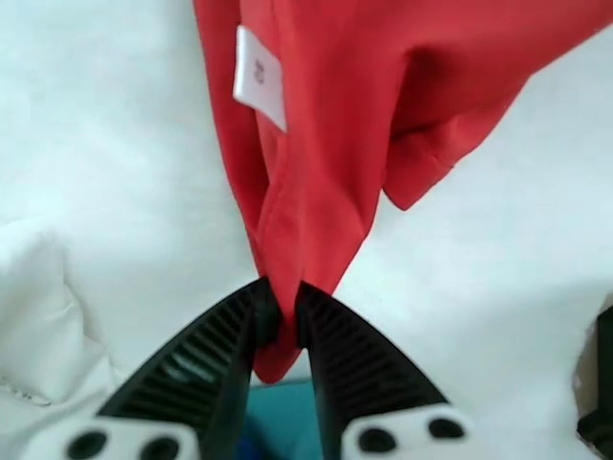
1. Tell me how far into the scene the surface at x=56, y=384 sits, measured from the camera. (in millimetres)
157 mm
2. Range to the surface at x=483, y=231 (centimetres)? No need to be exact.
16 cm
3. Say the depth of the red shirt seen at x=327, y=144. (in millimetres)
134 mm
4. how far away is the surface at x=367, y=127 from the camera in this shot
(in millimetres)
133 mm
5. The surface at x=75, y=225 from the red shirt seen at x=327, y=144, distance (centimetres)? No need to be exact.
9 cm
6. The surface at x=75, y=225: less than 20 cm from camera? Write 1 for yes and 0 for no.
1
